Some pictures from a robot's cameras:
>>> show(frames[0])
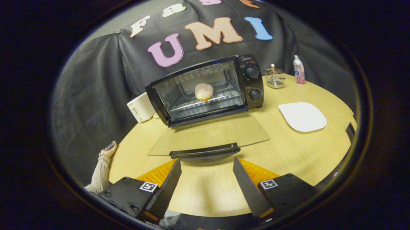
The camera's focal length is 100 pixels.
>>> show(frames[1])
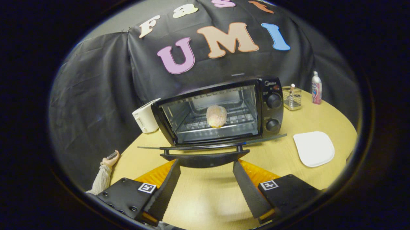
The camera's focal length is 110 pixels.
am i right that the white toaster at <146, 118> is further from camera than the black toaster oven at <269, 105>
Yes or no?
yes
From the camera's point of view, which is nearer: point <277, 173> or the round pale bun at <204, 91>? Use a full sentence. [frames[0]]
For point <277, 173> versus the round pale bun at <204, 91>, closer to the camera is point <277, 173>.
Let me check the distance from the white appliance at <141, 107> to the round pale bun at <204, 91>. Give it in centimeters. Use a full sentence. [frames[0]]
The actual distance between the white appliance at <141, 107> and the round pale bun at <204, 91> is close to 42.7 centimetres.
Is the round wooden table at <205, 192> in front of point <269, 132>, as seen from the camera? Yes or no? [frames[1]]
yes
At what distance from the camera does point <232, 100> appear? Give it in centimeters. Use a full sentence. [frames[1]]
The z-distance from the camera to point <232, 100> is 46.0 centimetres.
